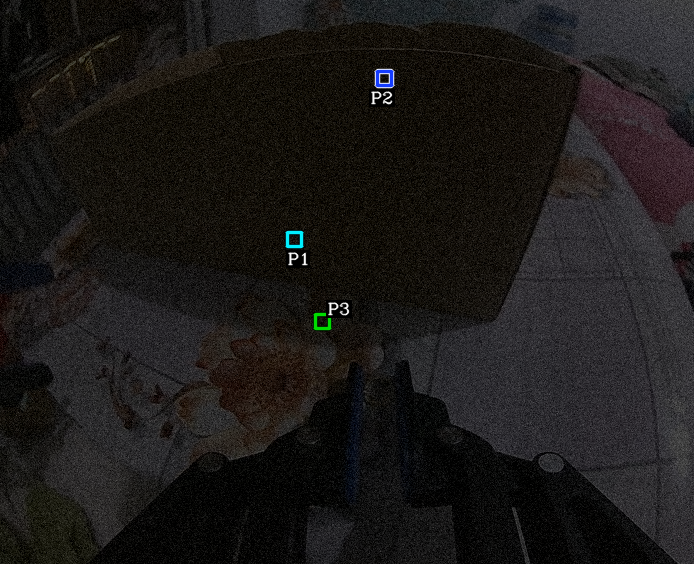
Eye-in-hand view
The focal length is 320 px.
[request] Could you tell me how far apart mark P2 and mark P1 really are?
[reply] 8.1 cm
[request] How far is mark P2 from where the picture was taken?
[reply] 7.3 cm
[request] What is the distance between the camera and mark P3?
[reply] 15.0 cm
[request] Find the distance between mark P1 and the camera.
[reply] 13.9 cm
